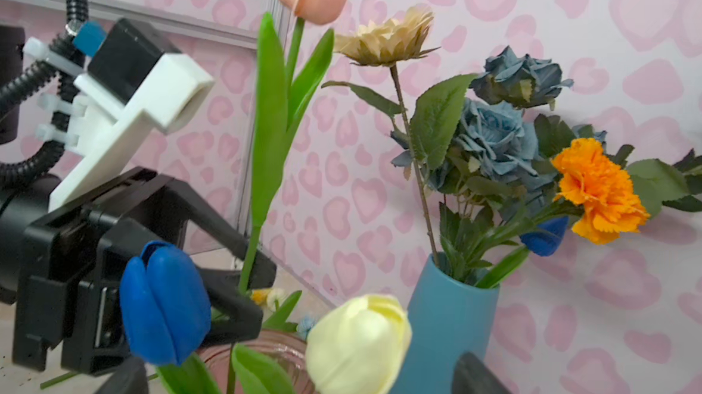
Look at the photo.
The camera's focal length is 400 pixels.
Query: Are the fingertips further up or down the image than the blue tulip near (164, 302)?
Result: down
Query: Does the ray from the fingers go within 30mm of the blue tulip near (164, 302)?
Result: no
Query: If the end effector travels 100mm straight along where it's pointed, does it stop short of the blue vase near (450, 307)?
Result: yes
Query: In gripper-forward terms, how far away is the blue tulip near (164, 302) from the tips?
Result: about 5.4cm
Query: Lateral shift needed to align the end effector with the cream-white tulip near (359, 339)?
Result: right by 2.1cm
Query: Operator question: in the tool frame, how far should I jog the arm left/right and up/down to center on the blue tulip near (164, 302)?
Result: left by 5.1cm / down by 3.4cm
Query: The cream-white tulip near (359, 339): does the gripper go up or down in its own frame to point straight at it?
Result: down
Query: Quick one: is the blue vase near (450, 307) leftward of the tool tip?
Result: no
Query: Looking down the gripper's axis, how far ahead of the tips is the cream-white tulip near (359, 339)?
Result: about 2.9cm
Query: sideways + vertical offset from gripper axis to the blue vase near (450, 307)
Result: right by 15.0cm / down by 21.3cm
